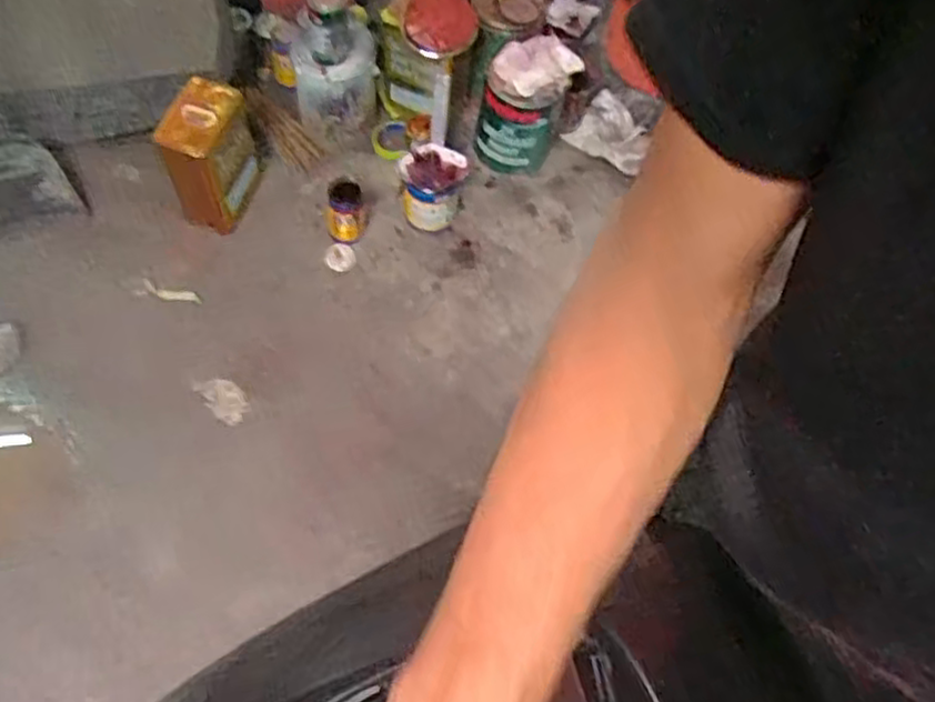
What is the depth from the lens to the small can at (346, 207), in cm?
157.8
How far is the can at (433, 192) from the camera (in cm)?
158.9
